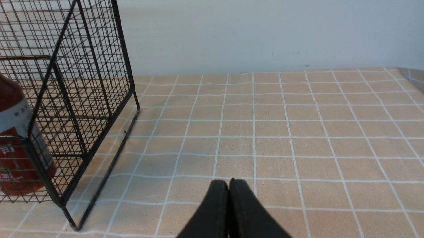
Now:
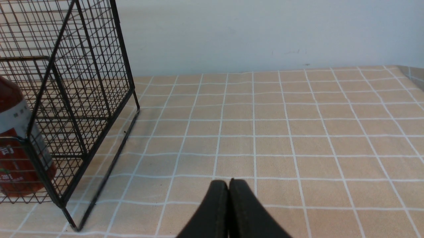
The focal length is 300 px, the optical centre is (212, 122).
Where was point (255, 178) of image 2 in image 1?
[255, 179]
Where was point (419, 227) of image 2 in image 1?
[418, 229]
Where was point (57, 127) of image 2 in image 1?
[57, 126]
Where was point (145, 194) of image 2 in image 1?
[145, 194]
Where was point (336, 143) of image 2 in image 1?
[336, 145]
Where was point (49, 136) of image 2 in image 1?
[50, 135]
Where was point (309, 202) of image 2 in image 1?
[309, 203]
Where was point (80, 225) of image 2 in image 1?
[80, 224]
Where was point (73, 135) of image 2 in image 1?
[73, 135]
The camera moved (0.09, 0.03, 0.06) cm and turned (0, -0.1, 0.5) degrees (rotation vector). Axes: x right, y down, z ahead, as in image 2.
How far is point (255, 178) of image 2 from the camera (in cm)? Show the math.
Match in image 1: (255, 179)
Lens distortion: small
Corrected for the turn = (255, 179) rotated by (0, 0.1, -0.5) degrees = (256, 179)
Parallax in x = 256 − 255 = 1 px, too small to triangulate
Depth ≈ 35.0 cm
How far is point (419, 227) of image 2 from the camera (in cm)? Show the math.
Match in image 1: (418, 229)
Lens distortion: small
Corrected for the turn = (418, 229) rotated by (0, 0.1, -0.5) degrees = (420, 227)
Parallax in x = 420 − 419 = 1 px, too small to triangulate
Depth ≈ 28.6 cm
